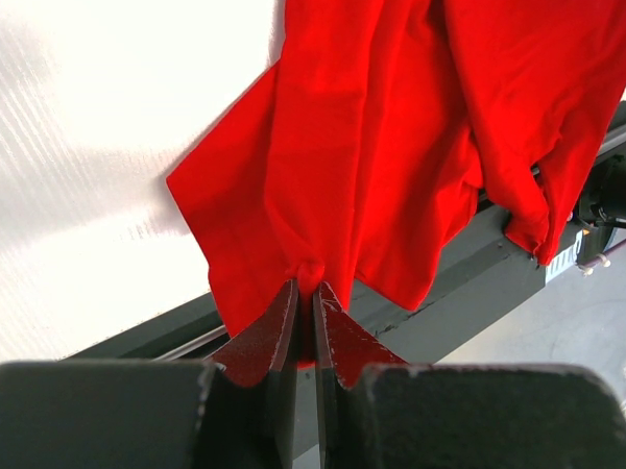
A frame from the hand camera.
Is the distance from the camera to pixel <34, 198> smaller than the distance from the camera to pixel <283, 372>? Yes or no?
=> No
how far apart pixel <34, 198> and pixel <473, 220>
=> It comes to 32.1 cm.
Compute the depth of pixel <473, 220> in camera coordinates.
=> It's roughly 36.1 cm from the lens.
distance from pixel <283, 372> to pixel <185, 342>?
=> Roughly 18.4 cm.
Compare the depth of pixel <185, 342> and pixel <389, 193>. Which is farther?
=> Pixel <389, 193> is the more distant one.
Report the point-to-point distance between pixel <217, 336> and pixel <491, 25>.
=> I get 28.1 cm.
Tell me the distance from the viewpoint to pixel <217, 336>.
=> 25.8 cm.
